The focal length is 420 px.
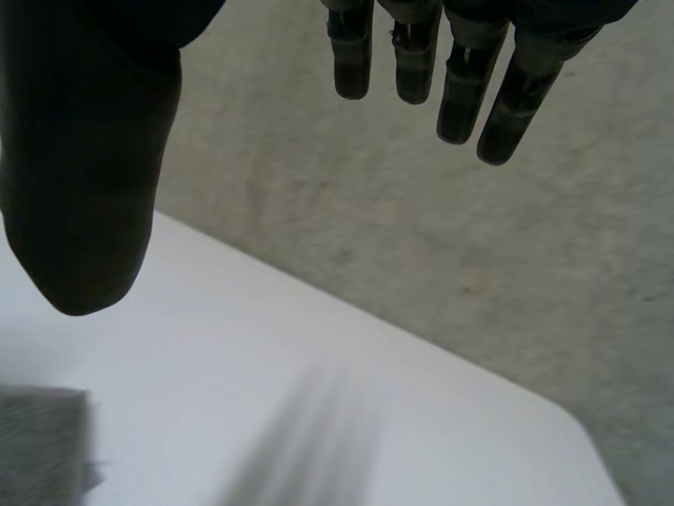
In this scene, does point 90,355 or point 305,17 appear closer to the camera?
point 90,355

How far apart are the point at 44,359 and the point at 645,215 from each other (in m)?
0.73

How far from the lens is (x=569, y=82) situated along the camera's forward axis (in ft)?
1.83

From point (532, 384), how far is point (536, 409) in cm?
4.5

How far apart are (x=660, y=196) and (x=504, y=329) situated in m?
0.28

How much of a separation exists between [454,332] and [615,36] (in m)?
0.47

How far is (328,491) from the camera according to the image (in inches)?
15.12

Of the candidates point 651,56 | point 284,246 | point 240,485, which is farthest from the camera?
point 284,246

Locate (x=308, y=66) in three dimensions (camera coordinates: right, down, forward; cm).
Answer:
(-3.9, -28.2, 63.9)

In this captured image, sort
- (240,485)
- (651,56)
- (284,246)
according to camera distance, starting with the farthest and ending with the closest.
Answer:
(284,246), (651,56), (240,485)

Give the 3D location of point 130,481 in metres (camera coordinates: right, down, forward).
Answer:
(-0.153, 0.175, 0.310)

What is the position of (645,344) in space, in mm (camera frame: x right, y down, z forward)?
(462, 140, 609)

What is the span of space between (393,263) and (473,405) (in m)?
0.24

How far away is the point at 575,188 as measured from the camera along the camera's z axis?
585mm

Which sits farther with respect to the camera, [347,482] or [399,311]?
[399,311]

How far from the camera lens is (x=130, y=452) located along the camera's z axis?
32.9cm

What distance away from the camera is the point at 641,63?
531mm

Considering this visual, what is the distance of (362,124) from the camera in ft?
2.10

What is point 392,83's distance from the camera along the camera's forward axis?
61.3cm

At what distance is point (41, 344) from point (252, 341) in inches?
8.56

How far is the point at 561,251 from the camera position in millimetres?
609

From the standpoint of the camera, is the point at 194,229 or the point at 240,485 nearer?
the point at 240,485

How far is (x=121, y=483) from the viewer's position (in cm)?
30.6
